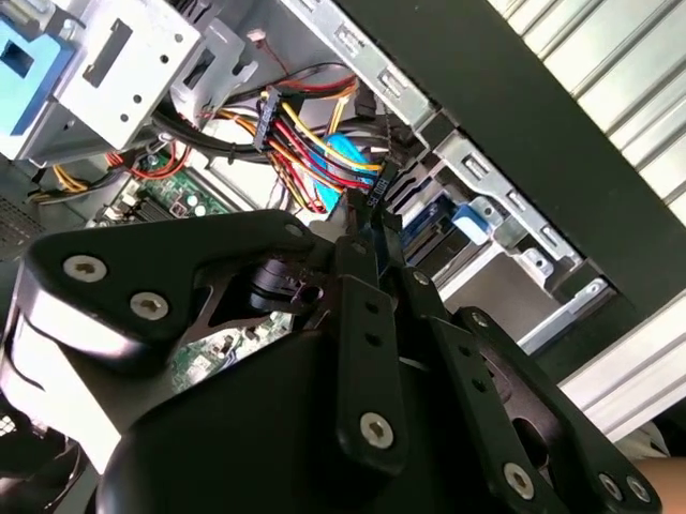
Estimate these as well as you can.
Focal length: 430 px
The distance from the camera to point (167, 244) comes out to 8.4 cm.
The distance from the camera to point (27, 393) comes out to 7.6 cm.
The distance from the camera to point (164, 343) comes out to 6.7 cm.
The distance from the camera to point (378, 424) comes out to 6.5 cm.
The distance from the camera to point (257, 467) comes out to 5.8 cm.
The distance from the camera to point (240, 440) comes out to 6.0 cm.
The range from the camera to point (48, 226) is 33.5 cm.
The direct distance between point (27, 393) and point (257, 467) works out to 4.9 cm.
